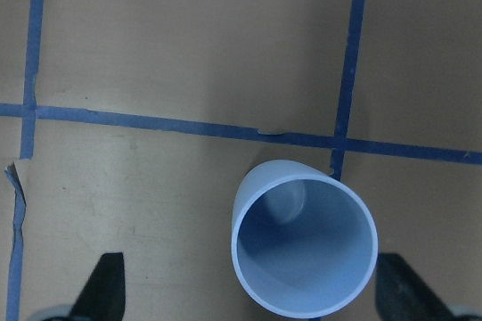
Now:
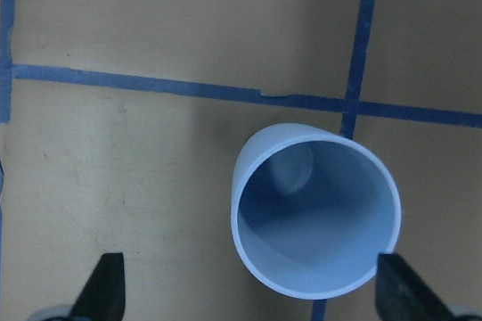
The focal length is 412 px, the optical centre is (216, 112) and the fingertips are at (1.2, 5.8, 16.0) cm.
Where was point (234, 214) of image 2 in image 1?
[234, 242]
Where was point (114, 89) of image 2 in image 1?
[127, 128]
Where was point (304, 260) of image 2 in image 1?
[297, 284]
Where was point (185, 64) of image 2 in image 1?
[191, 106]
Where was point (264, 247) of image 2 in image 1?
[260, 272]
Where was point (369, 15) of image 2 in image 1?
[354, 62]
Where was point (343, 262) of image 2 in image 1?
[330, 285]
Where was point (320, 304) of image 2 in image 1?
out of view
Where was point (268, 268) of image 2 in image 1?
[265, 291]
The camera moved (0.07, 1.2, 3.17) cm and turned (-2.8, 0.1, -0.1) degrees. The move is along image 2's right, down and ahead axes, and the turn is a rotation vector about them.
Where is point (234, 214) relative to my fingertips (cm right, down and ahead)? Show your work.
In image 1: (234, 242)
Lens distortion: small
With the camera's turn undone = (234, 242) rotated by (2.8, -0.1, 0.1) degrees = (233, 220)
Shift in y = 220 - 214 = 6 px, too small to triangulate
Estimated depth: about 17.9 cm
Right of the camera = (x - centre x) * depth / focal length = (234 - 216) * 17.9 / 412 = 0.8 cm
Down from the camera = (y - centre y) * depth / focal length = (214 - 112) * 17.9 / 412 = 4.4 cm
Offset = (right, down, depth) - fingertips = (0.8, 4.4, 17.9) - (1.2, 5.8, 16.0) = (-0.4, -1.4, 1.9) cm
Between the fingers? no
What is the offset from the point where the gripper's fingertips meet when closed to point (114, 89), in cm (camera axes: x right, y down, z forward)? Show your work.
In image 1: (127, 128)
Lens distortion: small
With the camera's turn undone = (127, 128) rotated by (2.8, -0.1, 0.1) degrees = (126, 108)
Shift in y = 108 - 89 = 19 px
Pixels from centre = 108 - 112 = -4 px
Depth = (focal length * move down - pixels from centre * move ahead) / shift = (412 * 1.2 - (-4) * 3.17) / 19 = (494.4 - (-12.68)) / 19 = 507.08 / 19 = 26.7 cm
Right of the camera = (x - centre x) * depth / focal length = (114 - 216) * 26.7 / 412 = -6.6 cm
Down from the camera = (y - centre y) * depth / focal length = (89 - 112) * 26.7 / 412 = -1.5 cm
Offset = (right, down, depth) - fingertips = (-6.6, -1.5, 26.7) - (1.2, 5.8, 16.0) = (-7.8, -7.3, 10.7) cm
Between the fingers? no
